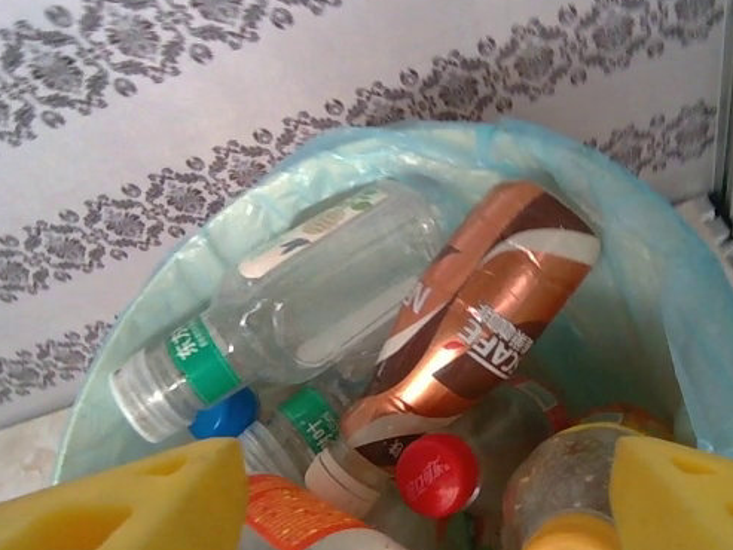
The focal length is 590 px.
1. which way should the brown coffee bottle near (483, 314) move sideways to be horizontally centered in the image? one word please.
left
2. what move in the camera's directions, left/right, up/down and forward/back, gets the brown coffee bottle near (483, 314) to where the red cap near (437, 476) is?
left: 1.9cm, down: 5.6cm and back: 2.7cm
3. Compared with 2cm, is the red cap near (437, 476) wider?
yes
